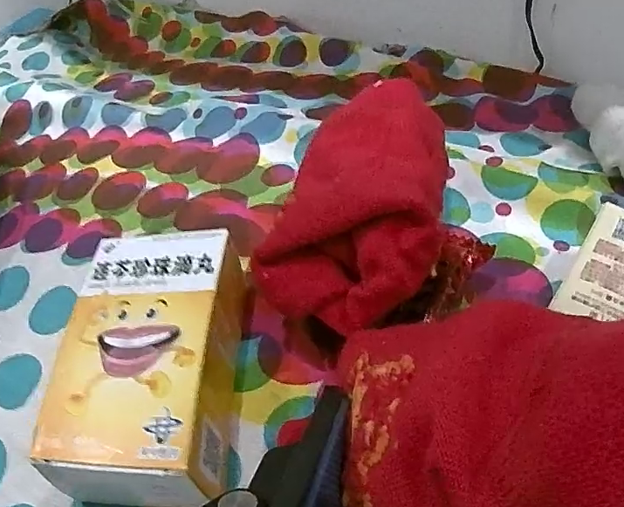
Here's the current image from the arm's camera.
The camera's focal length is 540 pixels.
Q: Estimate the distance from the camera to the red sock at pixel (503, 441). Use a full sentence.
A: The camera sees the red sock at pixel (503, 441) at a depth of 3.1 in.
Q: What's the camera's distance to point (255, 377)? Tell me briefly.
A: The distance from the camera to point (255, 377) is 6.9 in.
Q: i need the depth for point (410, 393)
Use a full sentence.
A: The estimated depth of point (410, 393) from the camera is 3.8 in.
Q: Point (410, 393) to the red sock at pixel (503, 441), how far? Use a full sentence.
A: The distance separating point (410, 393) and the red sock at pixel (503, 441) is roughly 0.9 in.
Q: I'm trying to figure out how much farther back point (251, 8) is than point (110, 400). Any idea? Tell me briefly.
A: Depth-wise, point (251, 8) exceeds point (110, 400) by 8.8 in.
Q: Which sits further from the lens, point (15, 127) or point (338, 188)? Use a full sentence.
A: Comparing point (15, 127) and point (338, 188), the more distant object is point (15, 127).
